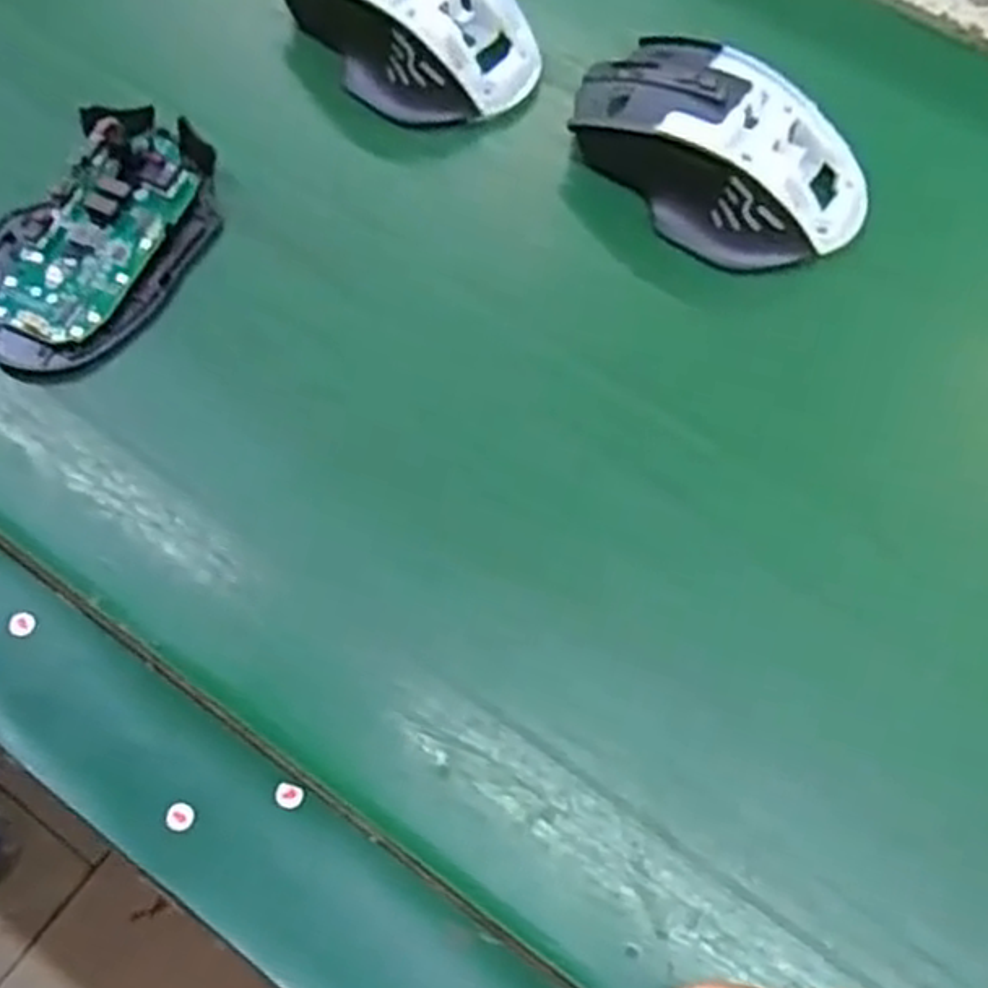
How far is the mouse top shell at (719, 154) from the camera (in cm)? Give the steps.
Edge pixels: (621, 56), (827, 256)
True size ≈ 10.8 cm
Size in pixels = √((827 − 621)² + (256 − 56)²) = 287 px
Focal length ≈ 1120 px
Distance from the camera = focal length × true size / size in pixels = 1120 × 10.8 / 287 = 42.1 cm
